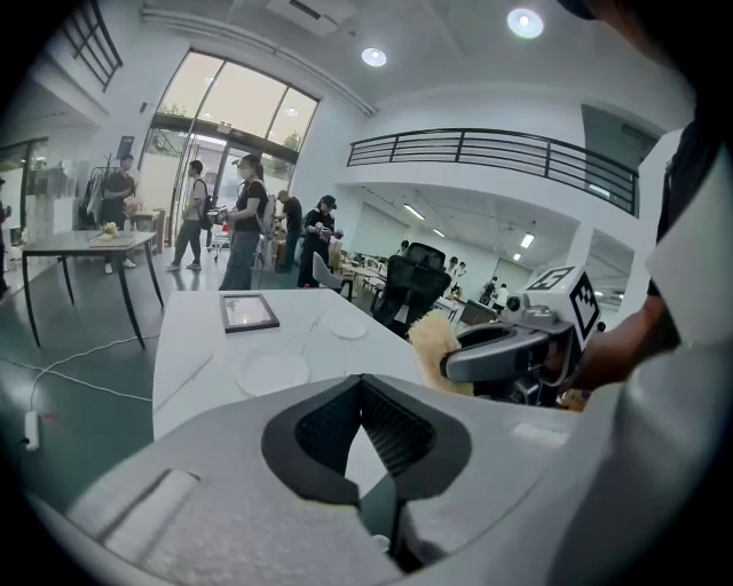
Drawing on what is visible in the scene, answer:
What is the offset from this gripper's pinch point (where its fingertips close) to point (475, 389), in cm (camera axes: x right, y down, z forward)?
(10.1, 4.2, 2.6)

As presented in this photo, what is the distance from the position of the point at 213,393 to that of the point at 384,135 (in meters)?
5.04

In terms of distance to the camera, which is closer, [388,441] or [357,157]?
[388,441]

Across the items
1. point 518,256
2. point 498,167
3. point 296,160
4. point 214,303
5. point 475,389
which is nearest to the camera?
point 475,389

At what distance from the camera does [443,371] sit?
0.13 metres

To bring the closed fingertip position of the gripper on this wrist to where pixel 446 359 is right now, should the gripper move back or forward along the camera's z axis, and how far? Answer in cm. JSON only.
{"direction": "forward", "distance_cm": 2.2}

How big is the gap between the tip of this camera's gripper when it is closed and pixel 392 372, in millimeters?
372

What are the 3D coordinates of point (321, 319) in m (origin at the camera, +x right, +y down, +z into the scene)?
(-0.144, 0.101, 0.588)

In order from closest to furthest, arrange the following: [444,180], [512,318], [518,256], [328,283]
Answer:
[512,318] → [328,283] → [444,180] → [518,256]

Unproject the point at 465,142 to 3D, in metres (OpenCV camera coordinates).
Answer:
(1.848, -2.675, 2.253)

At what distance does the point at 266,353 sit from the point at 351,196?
17.163 ft

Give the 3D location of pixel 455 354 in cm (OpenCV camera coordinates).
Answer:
(7.8, 5.3, 13.1)

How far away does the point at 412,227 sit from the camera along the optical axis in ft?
17.82

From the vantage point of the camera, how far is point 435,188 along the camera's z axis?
2867 mm

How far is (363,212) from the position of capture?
16.520 feet

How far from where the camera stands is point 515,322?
0.522ft

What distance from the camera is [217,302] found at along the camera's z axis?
45.8 centimetres

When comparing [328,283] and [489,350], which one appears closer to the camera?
[489,350]

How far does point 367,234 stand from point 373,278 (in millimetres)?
3458

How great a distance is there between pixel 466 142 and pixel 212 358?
159.73 inches

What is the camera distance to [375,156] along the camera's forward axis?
354.9cm

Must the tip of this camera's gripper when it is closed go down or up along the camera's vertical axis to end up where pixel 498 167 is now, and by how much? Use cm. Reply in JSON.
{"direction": "up", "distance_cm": 200.4}

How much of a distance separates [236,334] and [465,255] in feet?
20.94

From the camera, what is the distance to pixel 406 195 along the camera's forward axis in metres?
4.17

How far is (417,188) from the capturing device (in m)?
3.20

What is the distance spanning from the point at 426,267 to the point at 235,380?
1.24 m
